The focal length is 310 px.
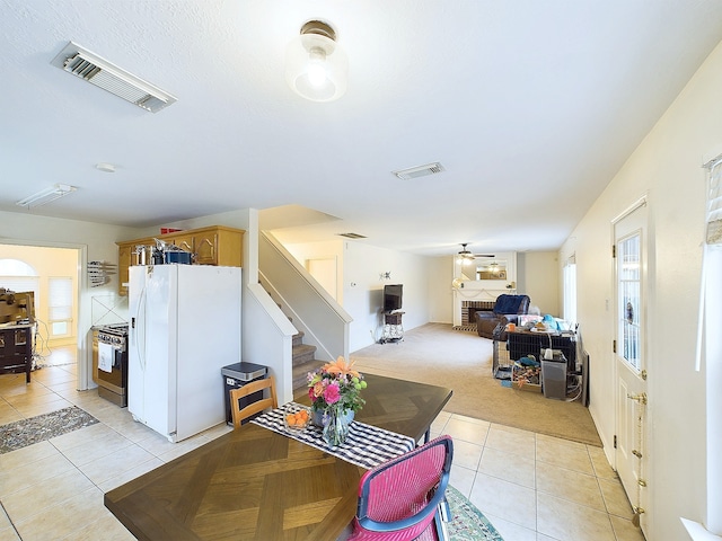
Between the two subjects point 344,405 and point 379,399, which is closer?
point 344,405

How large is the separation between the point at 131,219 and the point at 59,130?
285 centimetres

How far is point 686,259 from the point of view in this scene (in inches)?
52.1

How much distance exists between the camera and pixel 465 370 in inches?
204

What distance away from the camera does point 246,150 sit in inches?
79.1

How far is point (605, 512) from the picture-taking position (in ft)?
6.68

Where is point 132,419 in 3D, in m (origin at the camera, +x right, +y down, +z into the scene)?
(-2.53, 1.65, 3.38)

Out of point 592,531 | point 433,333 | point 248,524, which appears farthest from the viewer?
point 433,333

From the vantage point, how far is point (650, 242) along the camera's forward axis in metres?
1.72

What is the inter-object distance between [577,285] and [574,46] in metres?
4.58

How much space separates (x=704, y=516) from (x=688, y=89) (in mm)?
1723

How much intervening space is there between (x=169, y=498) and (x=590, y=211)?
177 inches

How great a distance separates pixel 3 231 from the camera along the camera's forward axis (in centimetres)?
372

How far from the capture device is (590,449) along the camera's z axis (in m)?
2.79

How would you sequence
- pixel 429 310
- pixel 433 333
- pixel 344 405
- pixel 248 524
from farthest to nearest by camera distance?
pixel 429 310
pixel 433 333
pixel 344 405
pixel 248 524

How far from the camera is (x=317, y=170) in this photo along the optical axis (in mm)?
2371

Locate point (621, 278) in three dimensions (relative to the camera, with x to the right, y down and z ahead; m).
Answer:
(1.98, 0.06, 2.33)

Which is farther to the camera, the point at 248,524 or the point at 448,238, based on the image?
the point at 448,238

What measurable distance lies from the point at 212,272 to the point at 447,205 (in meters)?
2.69

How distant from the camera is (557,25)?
101 cm

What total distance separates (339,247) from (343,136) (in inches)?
182

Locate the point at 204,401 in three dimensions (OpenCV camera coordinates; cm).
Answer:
(-164, 138, 320)

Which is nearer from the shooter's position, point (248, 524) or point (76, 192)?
point (248, 524)
